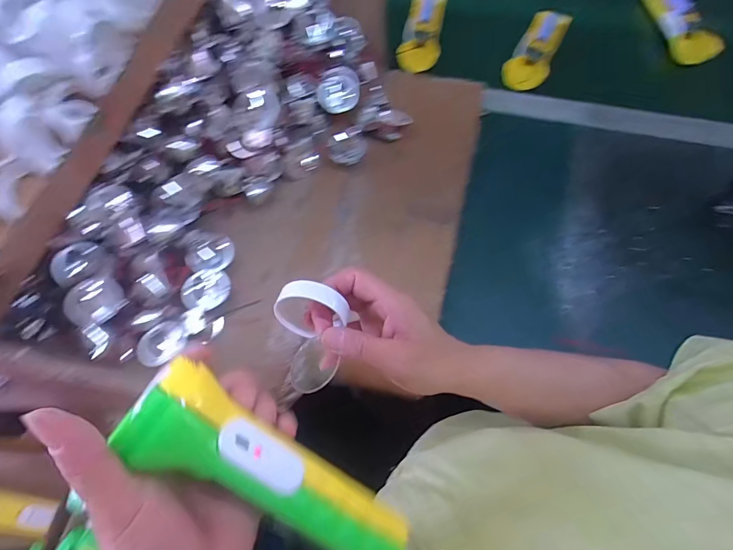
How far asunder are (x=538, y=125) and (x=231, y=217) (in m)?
0.421

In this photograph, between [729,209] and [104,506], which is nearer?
[104,506]

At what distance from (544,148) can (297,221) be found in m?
0.341

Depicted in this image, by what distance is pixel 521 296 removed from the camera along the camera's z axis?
25.92 inches

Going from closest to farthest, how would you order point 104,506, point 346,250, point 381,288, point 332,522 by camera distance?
point 104,506, point 332,522, point 381,288, point 346,250

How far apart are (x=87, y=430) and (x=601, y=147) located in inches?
23.40

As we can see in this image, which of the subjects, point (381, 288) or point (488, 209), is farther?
point (488, 209)

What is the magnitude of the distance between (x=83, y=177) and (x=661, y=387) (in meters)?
0.504

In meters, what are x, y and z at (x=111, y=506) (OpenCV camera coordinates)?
(-0.106, 0.096, 0.156)

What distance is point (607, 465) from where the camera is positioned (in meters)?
0.231

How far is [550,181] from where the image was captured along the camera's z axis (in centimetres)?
52.0

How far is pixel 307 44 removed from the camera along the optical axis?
1.605ft

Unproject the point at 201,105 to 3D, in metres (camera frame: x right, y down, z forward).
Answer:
(-0.183, -0.187, 0.425)

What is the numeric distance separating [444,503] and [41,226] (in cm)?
40.0

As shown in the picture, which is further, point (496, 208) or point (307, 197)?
point (496, 208)

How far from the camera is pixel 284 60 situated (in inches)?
18.98

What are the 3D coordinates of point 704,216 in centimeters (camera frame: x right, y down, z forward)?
(42.2, -7.4, 50.1)

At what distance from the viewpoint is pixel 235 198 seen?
499 mm

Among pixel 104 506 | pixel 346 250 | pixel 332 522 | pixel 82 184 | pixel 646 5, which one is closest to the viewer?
pixel 104 506

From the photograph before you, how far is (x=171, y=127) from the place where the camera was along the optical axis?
1.400ft

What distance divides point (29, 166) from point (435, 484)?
44.6 centimetres

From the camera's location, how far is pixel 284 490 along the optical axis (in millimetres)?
186

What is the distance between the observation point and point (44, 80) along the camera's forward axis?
323 mm
